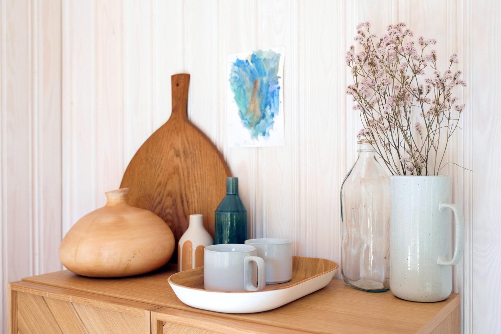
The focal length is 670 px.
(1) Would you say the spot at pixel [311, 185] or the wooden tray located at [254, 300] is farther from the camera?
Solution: spot at pixel [311, 185]
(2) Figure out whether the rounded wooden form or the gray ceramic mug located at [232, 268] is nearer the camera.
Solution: gray ceramic mug
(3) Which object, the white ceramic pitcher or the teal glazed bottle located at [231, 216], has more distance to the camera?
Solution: teal glazed bottle
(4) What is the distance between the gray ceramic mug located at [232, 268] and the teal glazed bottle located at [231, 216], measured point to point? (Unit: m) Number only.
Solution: 0.23
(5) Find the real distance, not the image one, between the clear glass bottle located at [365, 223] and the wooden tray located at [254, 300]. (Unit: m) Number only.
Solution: 0.30
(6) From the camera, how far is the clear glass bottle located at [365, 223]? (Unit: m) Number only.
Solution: 1.26
